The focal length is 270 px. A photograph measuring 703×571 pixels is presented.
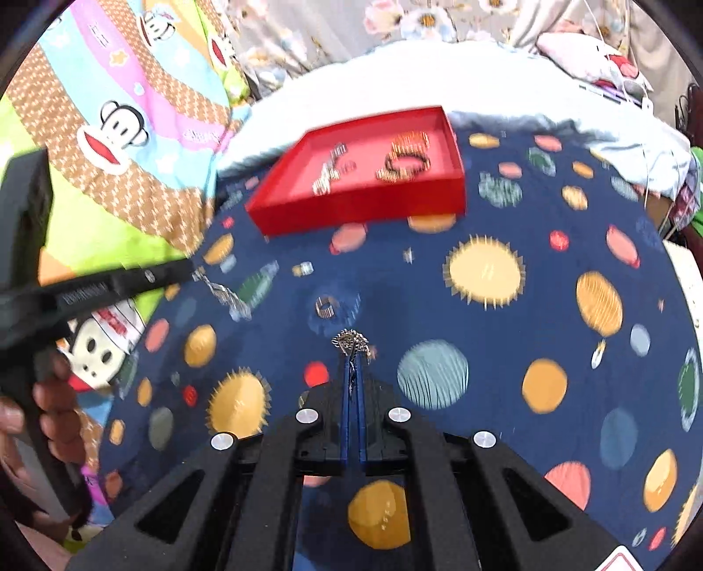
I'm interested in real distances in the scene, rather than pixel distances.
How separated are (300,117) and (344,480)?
0.649 metres

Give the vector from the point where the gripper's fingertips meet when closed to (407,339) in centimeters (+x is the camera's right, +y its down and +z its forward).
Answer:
(3.9, -0.4, 6.7)

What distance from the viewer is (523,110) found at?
1.013ft

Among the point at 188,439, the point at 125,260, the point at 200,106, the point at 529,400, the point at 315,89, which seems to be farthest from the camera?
the point at 315,89

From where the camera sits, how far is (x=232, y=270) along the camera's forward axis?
1.025 ft

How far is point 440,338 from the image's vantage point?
0.616ft

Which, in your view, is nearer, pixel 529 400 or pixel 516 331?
pixel 529 400

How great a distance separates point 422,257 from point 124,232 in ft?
1.684

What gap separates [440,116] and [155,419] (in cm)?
56.3

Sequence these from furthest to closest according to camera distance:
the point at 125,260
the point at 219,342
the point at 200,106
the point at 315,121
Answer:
1. the point at 200,106
2. the point at 315,121
3. the point at 125,260
4. the point at 219,342

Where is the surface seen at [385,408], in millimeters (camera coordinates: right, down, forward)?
(11, 38, 85)

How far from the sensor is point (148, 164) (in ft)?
1.426

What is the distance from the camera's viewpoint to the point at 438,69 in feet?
1.840

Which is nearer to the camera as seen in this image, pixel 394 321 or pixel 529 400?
pixel 529 400

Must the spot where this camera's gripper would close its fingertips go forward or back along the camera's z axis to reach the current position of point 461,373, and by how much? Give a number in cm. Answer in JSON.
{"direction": "forward", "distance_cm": 3.9}

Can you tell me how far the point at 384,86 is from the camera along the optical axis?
1.696 feet

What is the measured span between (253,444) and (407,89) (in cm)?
64.5

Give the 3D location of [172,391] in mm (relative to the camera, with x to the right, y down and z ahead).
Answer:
(-193, 102, 232)

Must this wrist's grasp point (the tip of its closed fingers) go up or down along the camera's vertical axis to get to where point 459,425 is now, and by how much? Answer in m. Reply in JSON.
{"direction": "down", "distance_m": 0.046}

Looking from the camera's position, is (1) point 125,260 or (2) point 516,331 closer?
(2) point 516,331

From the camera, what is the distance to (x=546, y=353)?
0.153 m

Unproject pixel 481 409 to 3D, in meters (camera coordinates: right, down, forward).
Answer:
(0.082, 0.073, 0.150)

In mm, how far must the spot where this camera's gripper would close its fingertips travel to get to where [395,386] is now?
62

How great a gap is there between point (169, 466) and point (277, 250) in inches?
10.52

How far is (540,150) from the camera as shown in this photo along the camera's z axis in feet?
0.928

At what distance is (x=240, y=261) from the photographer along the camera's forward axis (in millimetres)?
317

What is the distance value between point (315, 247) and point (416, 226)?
0.107 metres
